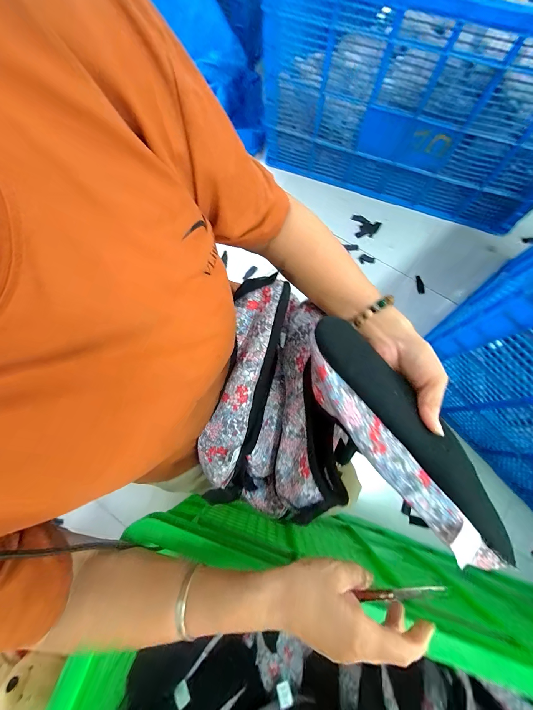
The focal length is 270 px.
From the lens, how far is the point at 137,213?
0.175 meters

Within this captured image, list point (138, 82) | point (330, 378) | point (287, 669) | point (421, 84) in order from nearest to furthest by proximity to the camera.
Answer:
point (138, 82) < point (330, 378) < point (287, 669) < point (421, 84)

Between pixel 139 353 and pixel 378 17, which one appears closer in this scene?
pixel 139 353

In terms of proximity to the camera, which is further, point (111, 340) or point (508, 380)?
point (508, 380)

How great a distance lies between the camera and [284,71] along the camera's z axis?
2.725ft

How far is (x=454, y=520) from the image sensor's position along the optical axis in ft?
0.714

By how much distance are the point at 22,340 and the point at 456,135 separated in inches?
45.74

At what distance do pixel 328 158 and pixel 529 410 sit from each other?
1.006m

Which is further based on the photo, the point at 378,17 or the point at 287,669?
the point at 378,17

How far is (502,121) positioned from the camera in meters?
0.748

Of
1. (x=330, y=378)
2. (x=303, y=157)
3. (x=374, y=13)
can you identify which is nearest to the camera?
(x=330, y=378)

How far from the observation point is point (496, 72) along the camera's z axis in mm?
671

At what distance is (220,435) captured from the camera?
319mm

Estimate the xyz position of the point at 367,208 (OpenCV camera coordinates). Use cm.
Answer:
(39.0, -56.6, 105.3)

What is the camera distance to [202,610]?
229 mm

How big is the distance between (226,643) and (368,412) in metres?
0.699

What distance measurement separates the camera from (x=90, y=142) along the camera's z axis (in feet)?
0.470

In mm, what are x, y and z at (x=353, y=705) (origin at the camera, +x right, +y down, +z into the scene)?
(155, 628, 487)

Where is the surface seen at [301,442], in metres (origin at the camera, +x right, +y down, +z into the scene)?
(0.040, 0.098, 0.307)

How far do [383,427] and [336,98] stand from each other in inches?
41.14

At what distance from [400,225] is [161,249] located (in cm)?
113.9

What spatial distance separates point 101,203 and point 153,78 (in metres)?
0.079

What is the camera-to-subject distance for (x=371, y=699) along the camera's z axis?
495 millimetres
